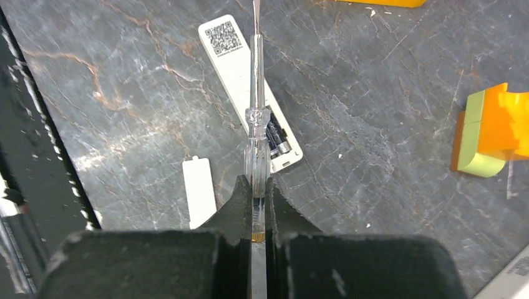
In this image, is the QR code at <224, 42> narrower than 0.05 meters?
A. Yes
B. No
A
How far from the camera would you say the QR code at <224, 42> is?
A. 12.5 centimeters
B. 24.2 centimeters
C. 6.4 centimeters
B
